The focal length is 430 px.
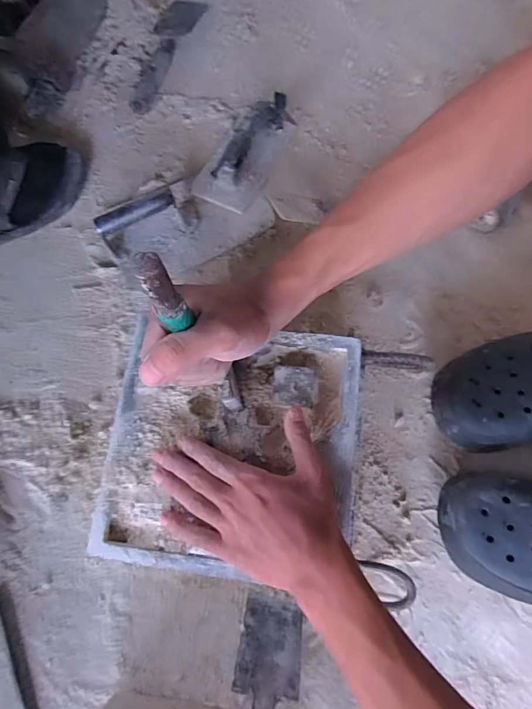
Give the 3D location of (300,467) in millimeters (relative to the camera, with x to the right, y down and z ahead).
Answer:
(30, 97, 366)

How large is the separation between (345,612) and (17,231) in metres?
0.63

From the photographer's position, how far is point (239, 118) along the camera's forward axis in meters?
0.66

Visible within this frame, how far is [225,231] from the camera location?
23.69 inches

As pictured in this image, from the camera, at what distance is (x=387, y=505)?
1.633 ft

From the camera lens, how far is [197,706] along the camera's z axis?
441 mm

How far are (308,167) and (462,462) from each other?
45.8 centimetres

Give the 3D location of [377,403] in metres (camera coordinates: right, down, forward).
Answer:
(0.137, 0.060, 0.530)

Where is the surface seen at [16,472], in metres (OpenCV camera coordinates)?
(-0.310, 0.146, 0.533)

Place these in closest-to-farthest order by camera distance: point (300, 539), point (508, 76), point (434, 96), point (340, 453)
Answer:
point (508, 76) → point (300, 539) → point (340, 453) → point (434, 96)

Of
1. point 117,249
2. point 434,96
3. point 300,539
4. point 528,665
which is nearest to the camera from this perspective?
point 300,539

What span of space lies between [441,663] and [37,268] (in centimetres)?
69.7

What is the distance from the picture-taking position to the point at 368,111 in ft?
2.24

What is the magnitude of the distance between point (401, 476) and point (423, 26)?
742 mm

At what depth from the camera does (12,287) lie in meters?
0.60

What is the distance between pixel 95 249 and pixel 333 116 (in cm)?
41.9

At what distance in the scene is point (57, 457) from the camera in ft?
1.75

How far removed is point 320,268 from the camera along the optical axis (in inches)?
12.00

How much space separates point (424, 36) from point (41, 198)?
2.234 ft

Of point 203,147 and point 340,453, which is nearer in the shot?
point 340,453

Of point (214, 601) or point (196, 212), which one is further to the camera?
point (196, 212)

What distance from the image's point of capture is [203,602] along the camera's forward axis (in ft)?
1.59

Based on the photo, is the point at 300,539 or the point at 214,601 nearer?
the point at 300,539
